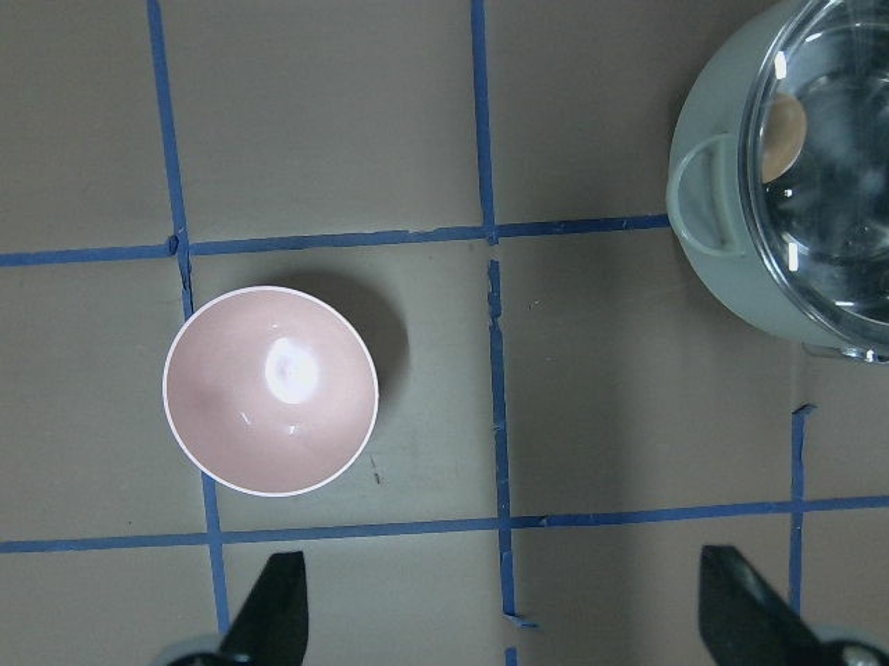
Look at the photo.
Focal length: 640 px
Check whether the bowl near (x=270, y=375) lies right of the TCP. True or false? false
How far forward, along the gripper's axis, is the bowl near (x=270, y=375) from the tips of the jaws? 344 millimetres
